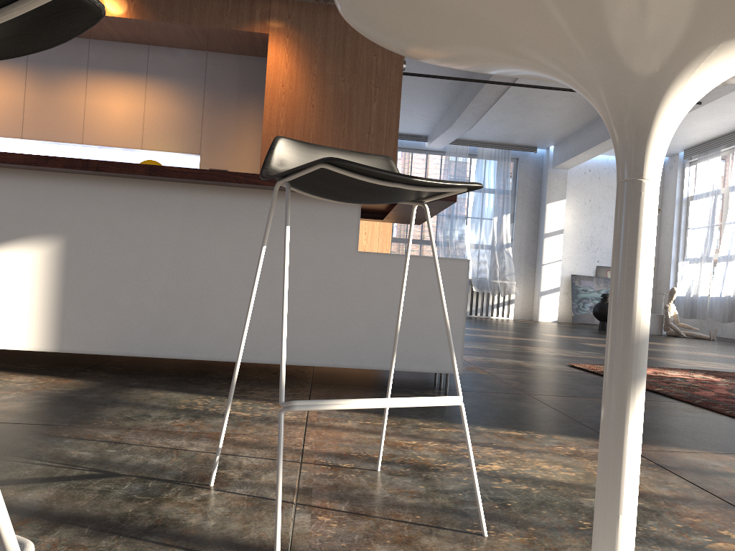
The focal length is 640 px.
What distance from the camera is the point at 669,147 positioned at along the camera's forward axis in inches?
541

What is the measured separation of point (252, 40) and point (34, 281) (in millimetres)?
3112

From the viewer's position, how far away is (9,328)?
9.25ft

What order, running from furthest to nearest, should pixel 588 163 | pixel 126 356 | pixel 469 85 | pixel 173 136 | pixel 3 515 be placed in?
pixel 588 163
pixel 469 85
pixel 173 136
pixel 126 356
pixel 3 515

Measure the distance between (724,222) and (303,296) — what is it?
479 inches

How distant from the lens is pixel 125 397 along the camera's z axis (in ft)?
8.14

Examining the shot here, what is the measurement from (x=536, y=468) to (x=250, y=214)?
1.76 metres

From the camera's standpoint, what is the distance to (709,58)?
0.73 m

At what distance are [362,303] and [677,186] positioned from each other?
13.2 meters

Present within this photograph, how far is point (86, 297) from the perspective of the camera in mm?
2854

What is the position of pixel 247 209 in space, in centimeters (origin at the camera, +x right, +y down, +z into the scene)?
(-68, -37, 293)

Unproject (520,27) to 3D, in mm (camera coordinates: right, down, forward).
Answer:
(155, -322, 781)

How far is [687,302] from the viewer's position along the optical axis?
13.2m

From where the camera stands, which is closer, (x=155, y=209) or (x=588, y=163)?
(x=155, y=209)

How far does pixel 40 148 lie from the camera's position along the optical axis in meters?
5.57

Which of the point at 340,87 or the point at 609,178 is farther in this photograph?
the point at 609,178

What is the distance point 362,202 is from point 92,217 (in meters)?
1.91

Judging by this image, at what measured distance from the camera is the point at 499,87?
9.09m

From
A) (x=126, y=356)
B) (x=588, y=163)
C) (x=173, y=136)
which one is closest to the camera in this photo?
(x=126, y=356)

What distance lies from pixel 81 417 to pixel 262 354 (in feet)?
3.15

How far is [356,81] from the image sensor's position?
507 centimetres

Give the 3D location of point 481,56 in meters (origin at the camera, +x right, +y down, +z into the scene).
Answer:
(0.13, -0.34, 0.93)
